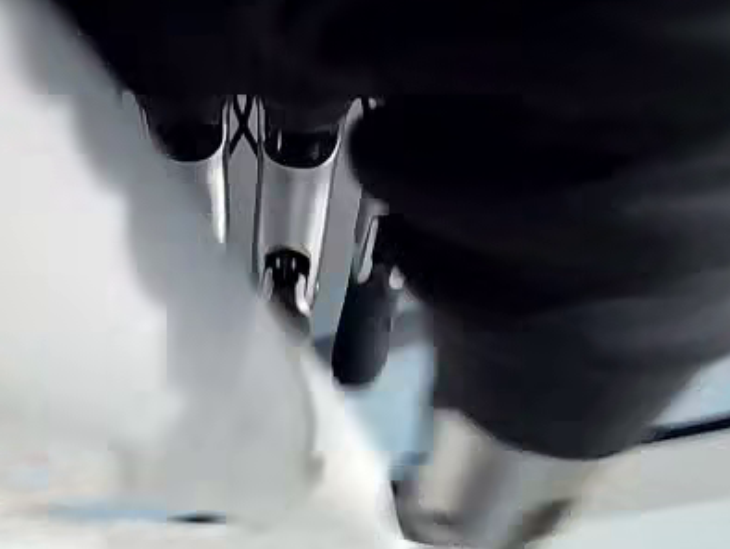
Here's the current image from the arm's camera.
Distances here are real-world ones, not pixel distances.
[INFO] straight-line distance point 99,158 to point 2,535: 16.8 cm
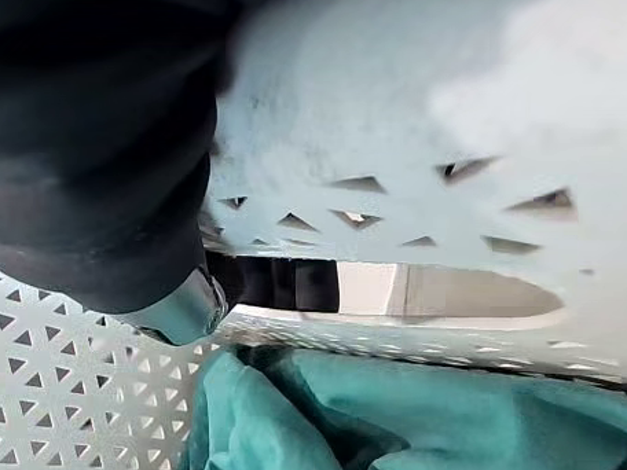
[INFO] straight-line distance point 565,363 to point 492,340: 1.8 cm
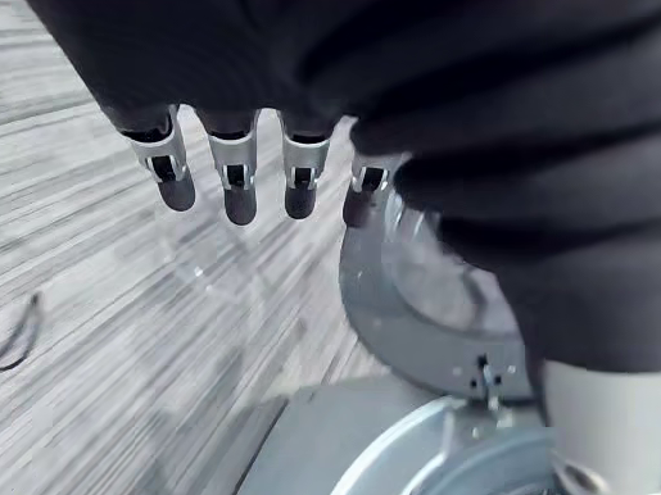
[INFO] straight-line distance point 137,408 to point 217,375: 10.6 cm
